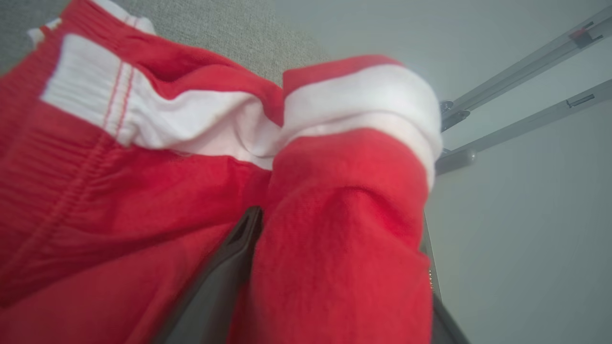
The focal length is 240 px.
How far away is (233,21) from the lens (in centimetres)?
17.6

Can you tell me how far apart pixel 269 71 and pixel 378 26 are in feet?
1.169

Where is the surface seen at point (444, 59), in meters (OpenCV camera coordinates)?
(0.270, -0.257, 0.448)

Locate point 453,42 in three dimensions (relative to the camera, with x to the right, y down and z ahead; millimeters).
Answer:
(269, -271, 417)

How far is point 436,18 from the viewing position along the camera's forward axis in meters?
0.387

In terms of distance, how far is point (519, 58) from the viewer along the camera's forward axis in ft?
1.381

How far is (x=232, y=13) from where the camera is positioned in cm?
18.0

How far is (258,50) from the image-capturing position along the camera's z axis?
6.98 inches

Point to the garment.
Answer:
(120, 190)

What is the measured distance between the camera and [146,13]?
14.1 centimetres

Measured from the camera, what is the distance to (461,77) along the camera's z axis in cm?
47.8

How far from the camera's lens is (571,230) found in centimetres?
38.3
